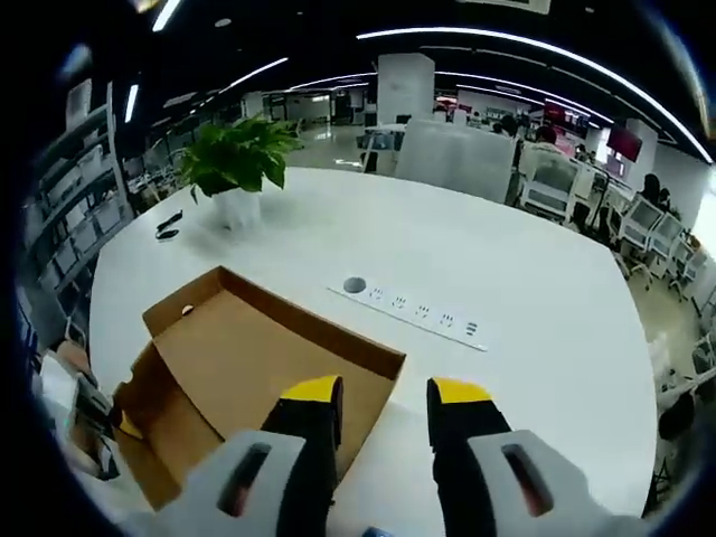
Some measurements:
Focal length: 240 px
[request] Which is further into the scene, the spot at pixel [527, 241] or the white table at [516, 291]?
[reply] My answer is the spot at pixel [527, 241].
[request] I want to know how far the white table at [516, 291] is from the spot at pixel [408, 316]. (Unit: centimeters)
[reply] About 22.7 centimeters apart.
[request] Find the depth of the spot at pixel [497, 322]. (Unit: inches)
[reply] Roughly 13.7 inches from the viewpoint.
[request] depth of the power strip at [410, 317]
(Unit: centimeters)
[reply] Roughly 36.4 centimeters.
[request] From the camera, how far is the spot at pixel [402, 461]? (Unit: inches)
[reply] Close to 7.8 inches.
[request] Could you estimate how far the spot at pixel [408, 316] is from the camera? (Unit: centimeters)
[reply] It's 36.6 centimeters away.
